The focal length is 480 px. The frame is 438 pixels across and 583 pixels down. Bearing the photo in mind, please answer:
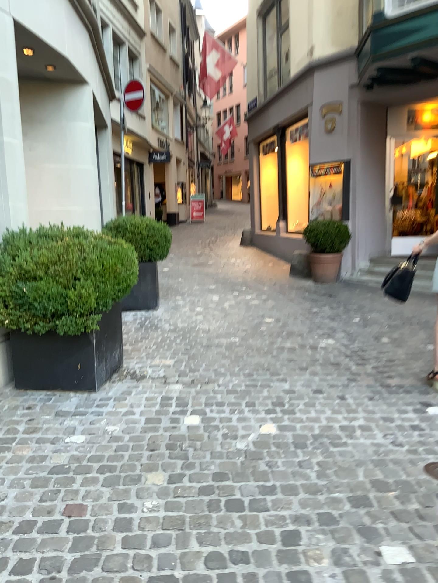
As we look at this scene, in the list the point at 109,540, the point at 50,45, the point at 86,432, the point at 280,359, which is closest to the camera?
the point at 109,540

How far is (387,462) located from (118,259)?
2091 millimetres

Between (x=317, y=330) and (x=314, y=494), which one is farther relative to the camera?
(x=317, y=330)

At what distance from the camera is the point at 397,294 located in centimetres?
340

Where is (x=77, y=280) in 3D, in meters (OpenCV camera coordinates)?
(-0.91, -0.03, 3.14)

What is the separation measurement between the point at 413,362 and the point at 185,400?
2.01 meters

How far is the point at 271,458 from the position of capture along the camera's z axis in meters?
2.49

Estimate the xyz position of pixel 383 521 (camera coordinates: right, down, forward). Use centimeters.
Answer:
(68, 97, 198)

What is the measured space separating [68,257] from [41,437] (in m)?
1.13

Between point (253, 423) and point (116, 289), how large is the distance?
1.28 m

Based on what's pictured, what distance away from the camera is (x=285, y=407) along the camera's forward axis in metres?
3.10

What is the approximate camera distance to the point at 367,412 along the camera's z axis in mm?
3037

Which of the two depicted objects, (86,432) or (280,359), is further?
(280,359)

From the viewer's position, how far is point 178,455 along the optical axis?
2.51 meters

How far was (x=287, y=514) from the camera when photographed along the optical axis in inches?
80.0

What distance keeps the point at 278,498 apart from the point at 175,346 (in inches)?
95.7

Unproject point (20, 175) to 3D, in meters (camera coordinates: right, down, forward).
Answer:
(-1.50, -0.84, 3.68)

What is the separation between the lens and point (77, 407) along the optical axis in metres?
3.09

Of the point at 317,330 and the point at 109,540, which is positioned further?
the point at 317,330

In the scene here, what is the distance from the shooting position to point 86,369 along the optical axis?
3330 mm

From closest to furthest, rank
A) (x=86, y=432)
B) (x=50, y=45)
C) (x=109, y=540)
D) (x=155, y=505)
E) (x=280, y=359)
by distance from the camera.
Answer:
(x=109, y=540)
(x=155, y=505)
(x=86, y=432)
(x=280, y=359)
(x=50, y=45)

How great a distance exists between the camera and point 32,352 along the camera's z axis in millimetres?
3377

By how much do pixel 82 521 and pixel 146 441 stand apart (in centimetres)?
69
